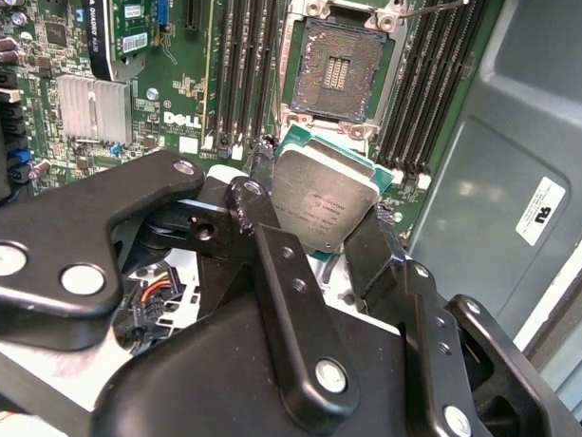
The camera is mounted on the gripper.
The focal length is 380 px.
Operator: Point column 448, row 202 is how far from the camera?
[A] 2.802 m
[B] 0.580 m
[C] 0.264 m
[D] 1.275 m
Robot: [C] 0.264 m
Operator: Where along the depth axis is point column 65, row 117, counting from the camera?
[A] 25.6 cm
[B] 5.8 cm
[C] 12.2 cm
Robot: [A] 25.6 cm
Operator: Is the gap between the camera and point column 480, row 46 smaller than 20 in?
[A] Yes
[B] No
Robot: [A] Yes
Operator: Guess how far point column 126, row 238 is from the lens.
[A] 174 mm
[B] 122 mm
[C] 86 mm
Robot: [C] 86 mm
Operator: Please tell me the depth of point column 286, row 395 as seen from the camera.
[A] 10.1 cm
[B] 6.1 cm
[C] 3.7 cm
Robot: [B] 6.1 cm
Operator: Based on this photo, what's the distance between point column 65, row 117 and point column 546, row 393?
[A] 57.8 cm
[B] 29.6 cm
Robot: [B] 29.6 cm
